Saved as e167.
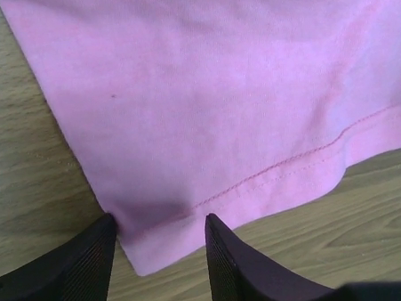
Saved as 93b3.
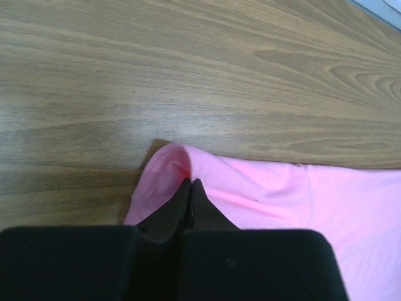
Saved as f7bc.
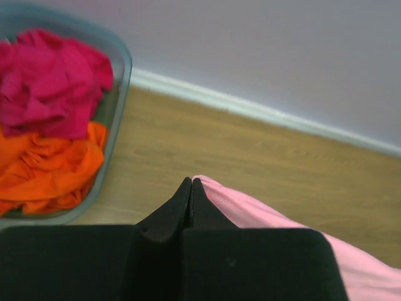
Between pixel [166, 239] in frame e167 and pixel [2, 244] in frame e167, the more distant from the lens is pixel [166, 239] in frame e167.
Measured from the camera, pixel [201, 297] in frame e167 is nineteen centimetres away.
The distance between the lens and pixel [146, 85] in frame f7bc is fifty-three centimetres.
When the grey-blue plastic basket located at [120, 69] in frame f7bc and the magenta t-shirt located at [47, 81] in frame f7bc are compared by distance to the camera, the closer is the magenta t-shirt.
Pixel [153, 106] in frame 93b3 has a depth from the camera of fifteen centimetres.
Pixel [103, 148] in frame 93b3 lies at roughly fourteen centimetres from the camera.
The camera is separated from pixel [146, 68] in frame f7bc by fifty-two centimetres.
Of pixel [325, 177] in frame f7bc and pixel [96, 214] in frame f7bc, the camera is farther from pixel [325, 177] in frame f7bc.
